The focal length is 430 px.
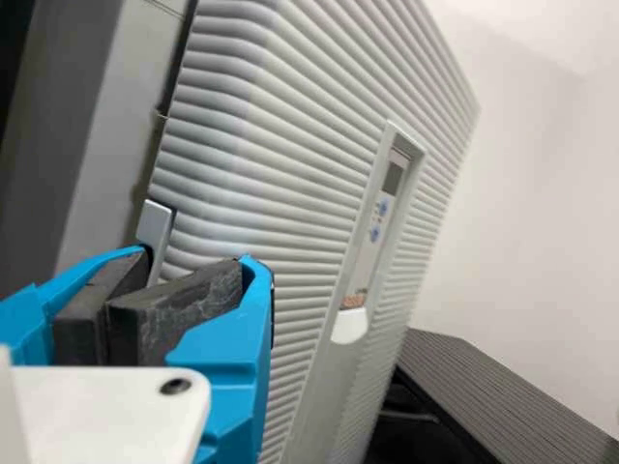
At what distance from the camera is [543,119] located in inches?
33.25

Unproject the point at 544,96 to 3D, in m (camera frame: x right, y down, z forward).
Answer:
(0.456, -0.255, 0.840)

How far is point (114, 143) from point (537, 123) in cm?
83.4

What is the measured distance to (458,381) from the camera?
1.758 ft

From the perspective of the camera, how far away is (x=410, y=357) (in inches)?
22.32

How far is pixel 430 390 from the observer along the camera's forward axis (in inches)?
18.88

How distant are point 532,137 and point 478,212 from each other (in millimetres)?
182

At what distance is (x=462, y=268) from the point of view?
32.63 inches

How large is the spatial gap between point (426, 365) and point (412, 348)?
0.174 feet

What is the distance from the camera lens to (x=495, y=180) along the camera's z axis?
2.716 feet

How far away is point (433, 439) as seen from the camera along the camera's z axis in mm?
656

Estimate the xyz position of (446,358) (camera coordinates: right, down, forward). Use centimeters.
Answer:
(19.7, 18.2, 61.6)

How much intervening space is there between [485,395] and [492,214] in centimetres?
41.7

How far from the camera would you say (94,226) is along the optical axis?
234 mm

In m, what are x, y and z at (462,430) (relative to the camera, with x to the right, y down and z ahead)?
(0.148, 0.191, 0.415)

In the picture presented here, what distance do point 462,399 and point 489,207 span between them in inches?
17.81

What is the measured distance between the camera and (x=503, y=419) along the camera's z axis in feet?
1.520
